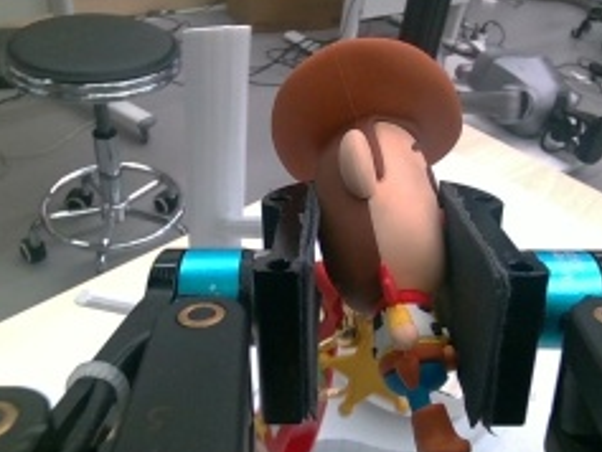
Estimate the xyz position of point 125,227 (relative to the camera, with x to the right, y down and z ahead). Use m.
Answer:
(-0.427, 0.003, 1.373)

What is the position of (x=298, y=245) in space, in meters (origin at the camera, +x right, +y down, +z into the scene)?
(0.000, 0.003, 0.090)

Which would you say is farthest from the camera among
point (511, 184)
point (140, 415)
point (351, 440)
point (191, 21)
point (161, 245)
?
point (191, 21)

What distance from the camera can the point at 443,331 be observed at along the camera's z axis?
9.4 centimetres

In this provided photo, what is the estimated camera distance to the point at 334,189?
11.8 centimetres

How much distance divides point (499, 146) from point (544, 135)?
1438 millimetres

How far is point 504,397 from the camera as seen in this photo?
3.14 inches

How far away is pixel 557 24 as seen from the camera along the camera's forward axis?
3328 mm

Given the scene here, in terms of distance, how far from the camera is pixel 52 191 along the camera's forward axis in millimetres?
1329

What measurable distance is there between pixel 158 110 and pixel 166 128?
0.126 metres

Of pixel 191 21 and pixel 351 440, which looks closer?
pixel 351 440

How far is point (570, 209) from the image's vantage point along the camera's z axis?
0.603 metres

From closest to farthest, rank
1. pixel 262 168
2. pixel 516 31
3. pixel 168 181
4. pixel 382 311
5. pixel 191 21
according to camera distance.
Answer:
pixel 382 311, pixel 168 181, pixel 262 168, pixel 191 21, pixel 516 31

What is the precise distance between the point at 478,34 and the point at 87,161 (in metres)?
2.222

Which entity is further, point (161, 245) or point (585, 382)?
point (161, 245)

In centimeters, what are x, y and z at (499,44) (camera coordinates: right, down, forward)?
(106.0, -97.0, 288.8)

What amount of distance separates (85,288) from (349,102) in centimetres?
36.3

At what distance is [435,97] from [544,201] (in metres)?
0.509

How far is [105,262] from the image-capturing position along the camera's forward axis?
1.300 meters

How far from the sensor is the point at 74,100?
3.180ft

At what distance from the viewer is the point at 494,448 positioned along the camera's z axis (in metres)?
0.350

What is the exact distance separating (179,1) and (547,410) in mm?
2713

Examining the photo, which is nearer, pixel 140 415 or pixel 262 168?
pixel 140 415
